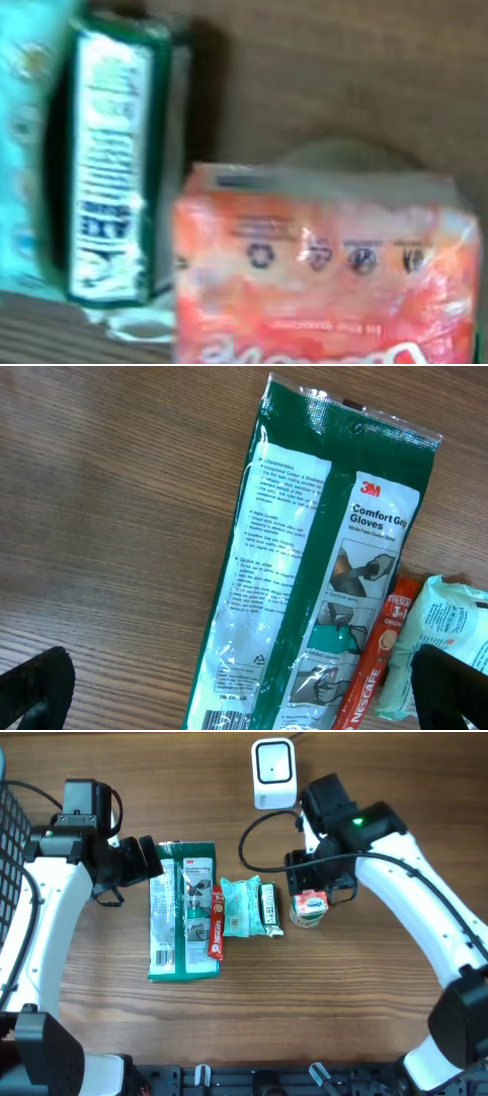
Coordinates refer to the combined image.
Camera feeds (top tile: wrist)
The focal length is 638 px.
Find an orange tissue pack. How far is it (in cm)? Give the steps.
Position in the image: (322, 321)
Endpoints: (176, 345), (471, 349)
Size in the image = sqrt((471 - 176)**2 + (349 - 345)**2) = 295 px
Physical size ~ 5.4 cm
Depth = focal length * physical size / size in the image = 638 * 5.4 / 295 = 11.7 cm
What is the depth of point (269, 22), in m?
0.209
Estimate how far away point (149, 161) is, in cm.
19.8
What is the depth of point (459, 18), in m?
0.200
